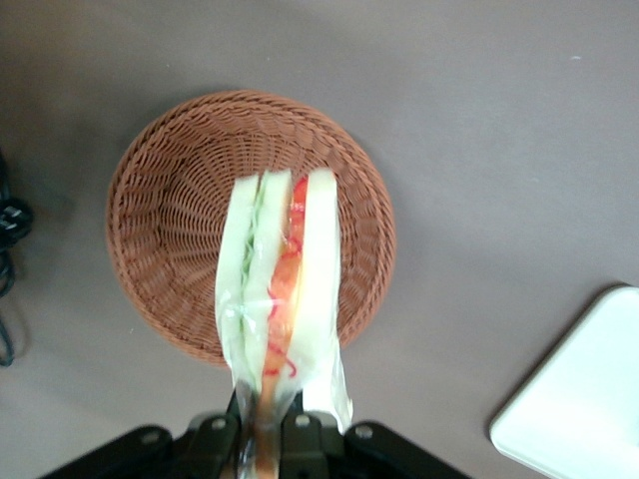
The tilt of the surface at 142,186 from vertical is 26°.
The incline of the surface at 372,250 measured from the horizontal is 65°.
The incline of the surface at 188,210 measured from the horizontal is 4°.
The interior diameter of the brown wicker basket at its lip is 10.4 inches.
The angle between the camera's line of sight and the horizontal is 73°.
